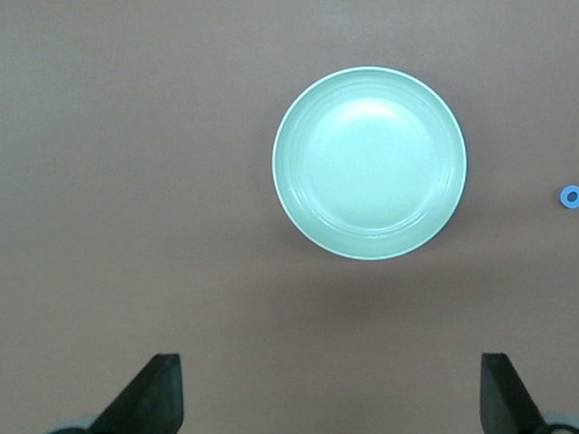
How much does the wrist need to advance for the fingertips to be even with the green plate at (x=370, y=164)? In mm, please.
Looks like 375 millimetres.

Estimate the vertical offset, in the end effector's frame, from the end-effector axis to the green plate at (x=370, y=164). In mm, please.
You need 39 millimetres up.

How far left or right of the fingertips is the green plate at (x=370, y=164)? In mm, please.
16 millimetres to the right, approximately.

